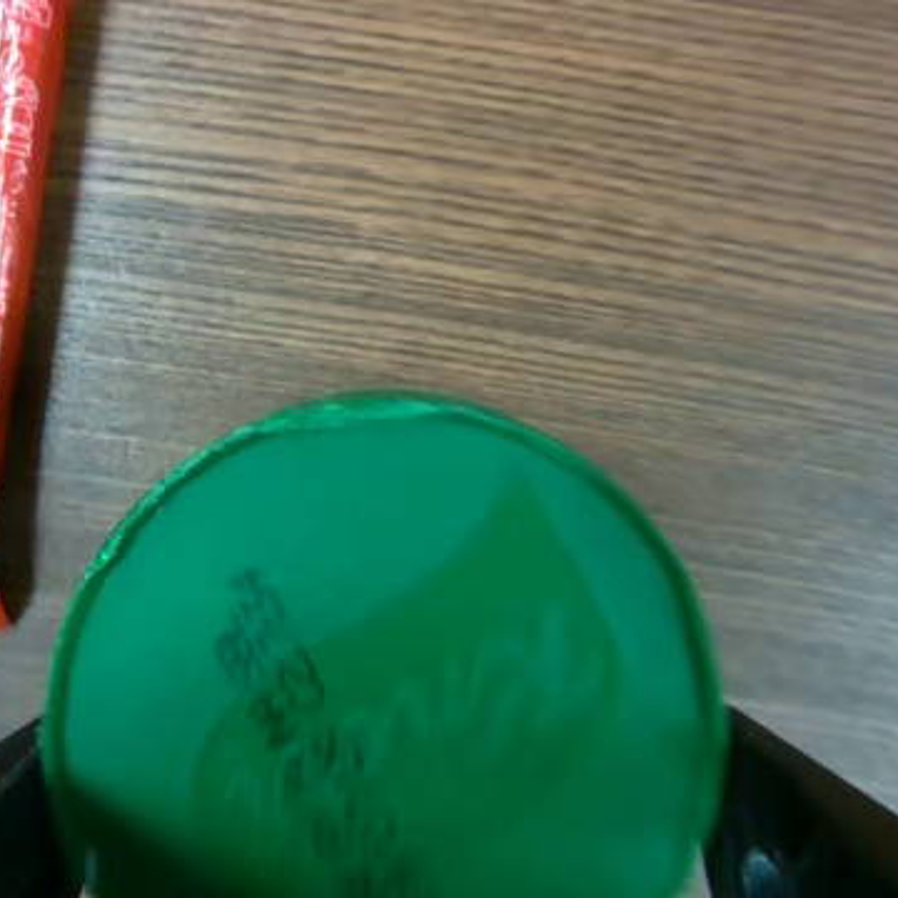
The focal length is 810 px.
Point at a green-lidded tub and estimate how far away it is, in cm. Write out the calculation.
Pixel: (385, 627)
Opposite edges: (58, 643), (712, 643)
Size in pixels = 712 - 58 = 654 px
Physical size ≈ 6.2 cm
Distance = focal length · physical size / size in pixels = 810 · 6.2 / 654 = 7.7 cm
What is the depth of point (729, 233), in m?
0.158
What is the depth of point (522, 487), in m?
0.076
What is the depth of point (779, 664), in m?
0.163
